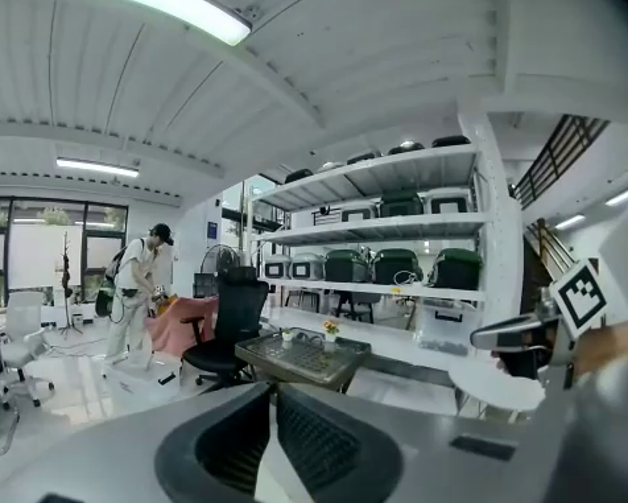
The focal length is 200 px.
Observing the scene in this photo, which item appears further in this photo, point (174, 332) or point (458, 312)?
point (174, 332)

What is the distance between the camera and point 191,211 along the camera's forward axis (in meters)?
4.643

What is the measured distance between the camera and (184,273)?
12.995ft

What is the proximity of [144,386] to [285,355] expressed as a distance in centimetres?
117.6

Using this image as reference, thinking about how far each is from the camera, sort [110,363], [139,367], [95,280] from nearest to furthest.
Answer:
[110,363] → [139,367] → [95,280]

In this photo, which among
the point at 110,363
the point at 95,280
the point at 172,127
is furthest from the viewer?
the point at 95,280

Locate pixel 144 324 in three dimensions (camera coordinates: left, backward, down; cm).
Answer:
(173.0, -149.1, 69.9)

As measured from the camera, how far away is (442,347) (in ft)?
3.729

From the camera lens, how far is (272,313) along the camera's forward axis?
192.6 cm

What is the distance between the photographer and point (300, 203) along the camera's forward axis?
2.282 metres

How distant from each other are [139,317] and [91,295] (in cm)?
313.8

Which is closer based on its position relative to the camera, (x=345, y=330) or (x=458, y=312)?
(x=458, y=312)

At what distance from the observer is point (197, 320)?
55.62 inches

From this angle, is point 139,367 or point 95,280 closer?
point 139,367

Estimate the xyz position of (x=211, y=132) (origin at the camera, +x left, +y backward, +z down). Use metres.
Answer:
(1.277, -2.318, -1.651)

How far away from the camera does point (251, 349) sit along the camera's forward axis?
0.974m

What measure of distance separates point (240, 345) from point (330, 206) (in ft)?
5.694

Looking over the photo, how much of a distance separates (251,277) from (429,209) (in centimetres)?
149.5

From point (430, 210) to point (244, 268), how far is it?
1.549m

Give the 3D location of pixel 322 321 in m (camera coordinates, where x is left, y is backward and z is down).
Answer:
(-0.092, -1.760, 0.636)

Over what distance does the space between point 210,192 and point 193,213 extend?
1405mm

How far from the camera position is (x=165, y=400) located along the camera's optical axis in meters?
1.042

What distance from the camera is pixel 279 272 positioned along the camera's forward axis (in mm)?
1978
